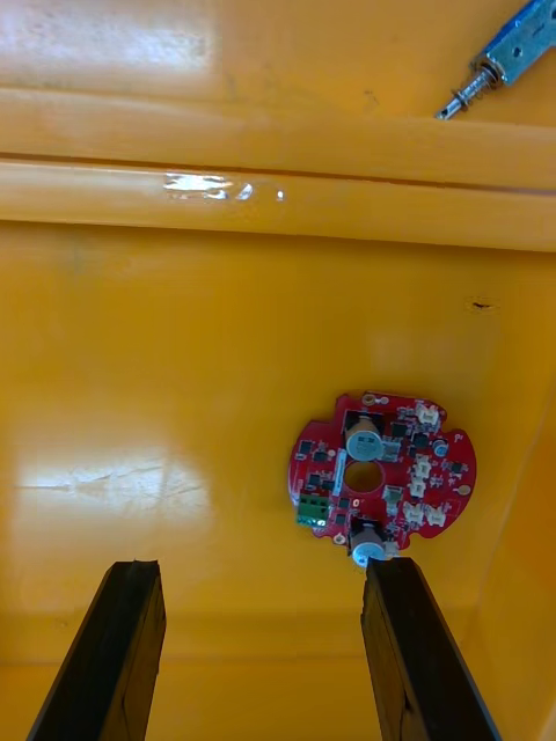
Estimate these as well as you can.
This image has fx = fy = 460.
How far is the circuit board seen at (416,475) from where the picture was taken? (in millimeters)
216

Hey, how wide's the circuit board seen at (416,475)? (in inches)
3.6

